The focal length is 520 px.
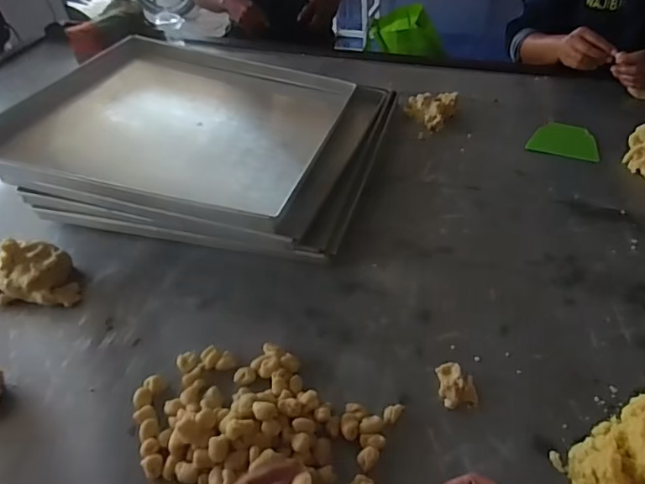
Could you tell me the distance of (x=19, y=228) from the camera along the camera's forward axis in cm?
86.1

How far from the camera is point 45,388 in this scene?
654 millimetres

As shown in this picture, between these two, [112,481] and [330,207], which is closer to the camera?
[112,481]

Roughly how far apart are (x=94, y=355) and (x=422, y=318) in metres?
0.413

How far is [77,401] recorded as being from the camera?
634 mm

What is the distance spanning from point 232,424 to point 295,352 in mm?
129

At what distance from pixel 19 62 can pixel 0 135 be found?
62.5cm

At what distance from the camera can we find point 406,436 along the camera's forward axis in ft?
1.829

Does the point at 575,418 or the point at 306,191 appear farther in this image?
the point at 306,191

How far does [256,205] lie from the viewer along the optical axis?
79.3 cm

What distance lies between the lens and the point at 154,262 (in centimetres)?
80.2

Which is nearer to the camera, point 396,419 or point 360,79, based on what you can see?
point 396,419

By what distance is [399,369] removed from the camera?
0.618 m

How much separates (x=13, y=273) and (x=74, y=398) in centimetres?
21.8

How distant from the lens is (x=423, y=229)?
78.5cm

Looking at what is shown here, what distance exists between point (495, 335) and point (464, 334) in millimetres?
38

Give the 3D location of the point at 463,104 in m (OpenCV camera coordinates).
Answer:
(0.289, -0.280, 1.031)

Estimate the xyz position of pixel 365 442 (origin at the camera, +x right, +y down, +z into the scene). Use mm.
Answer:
(48, 210, 548)

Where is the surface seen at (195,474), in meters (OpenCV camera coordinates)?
(-0.126, 0.234, 0.540)

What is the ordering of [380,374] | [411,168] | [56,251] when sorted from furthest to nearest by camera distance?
[411,168] > [56,251] > [380,374]

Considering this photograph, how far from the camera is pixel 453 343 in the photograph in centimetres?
63.3

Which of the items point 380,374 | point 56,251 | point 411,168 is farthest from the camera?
point 411,168

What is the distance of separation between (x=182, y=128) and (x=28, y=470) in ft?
1.824
